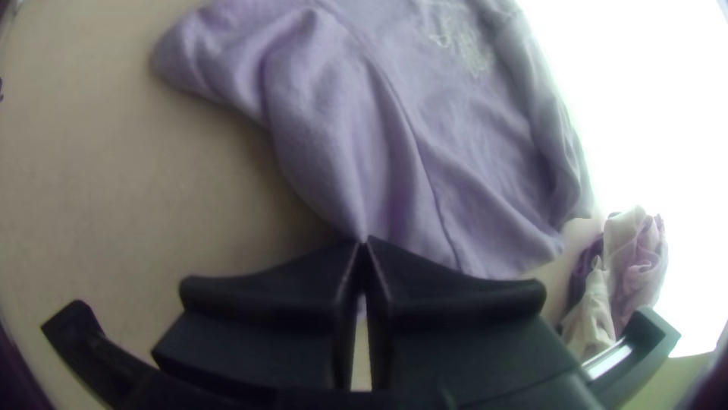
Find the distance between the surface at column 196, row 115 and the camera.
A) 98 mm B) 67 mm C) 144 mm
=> A
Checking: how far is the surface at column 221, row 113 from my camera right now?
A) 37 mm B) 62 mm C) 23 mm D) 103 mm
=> D
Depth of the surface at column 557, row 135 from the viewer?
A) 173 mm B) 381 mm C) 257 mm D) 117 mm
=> A
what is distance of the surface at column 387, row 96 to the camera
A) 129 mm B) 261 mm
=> A
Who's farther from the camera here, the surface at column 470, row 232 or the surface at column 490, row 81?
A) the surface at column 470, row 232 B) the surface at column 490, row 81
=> B
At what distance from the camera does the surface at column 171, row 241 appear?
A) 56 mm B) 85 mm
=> B
